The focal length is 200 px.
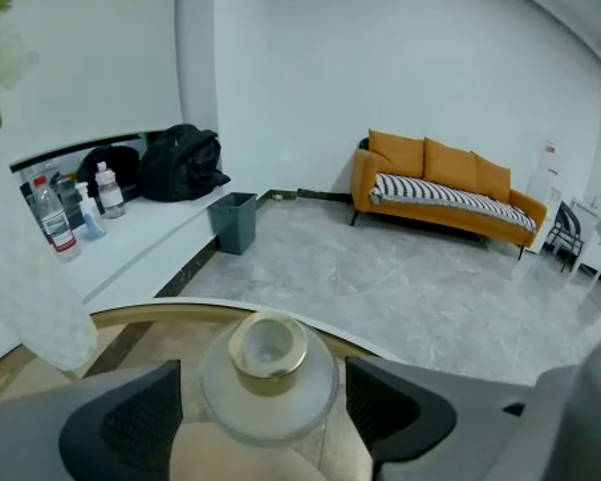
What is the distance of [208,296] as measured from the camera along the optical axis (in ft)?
2.646

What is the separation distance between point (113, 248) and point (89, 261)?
8.5 cm

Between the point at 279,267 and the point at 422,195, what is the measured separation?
44.18 inches

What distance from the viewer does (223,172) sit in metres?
1.059

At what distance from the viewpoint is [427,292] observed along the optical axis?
0.963 metres

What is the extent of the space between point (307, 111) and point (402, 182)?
1.061 m

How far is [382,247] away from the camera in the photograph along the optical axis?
134.8cm

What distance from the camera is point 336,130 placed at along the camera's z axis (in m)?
1.810

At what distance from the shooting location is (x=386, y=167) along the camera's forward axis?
1658 millimetres

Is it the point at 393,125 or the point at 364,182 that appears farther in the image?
the point at 393,125

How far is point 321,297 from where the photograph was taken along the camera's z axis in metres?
0.871

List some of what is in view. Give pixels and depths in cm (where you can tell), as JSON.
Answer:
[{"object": "orange sofa", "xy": [446, 190], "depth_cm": 142.6}, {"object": "white vase", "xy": [13, 261]}, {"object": "dark bin", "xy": [235, 219], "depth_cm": 99.2}, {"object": "container", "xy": [267, 379]}]

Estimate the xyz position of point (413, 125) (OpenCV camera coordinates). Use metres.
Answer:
(1.064, -1.085, 1.686)

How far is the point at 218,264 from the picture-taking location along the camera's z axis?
102.1cm

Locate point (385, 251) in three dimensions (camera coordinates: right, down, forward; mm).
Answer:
(563, 62, 1302)

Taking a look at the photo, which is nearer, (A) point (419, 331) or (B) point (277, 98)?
(A) point (419, 331)

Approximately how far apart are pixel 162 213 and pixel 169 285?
30.3 centimetres

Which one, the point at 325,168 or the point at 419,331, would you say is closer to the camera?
the point at 419,331
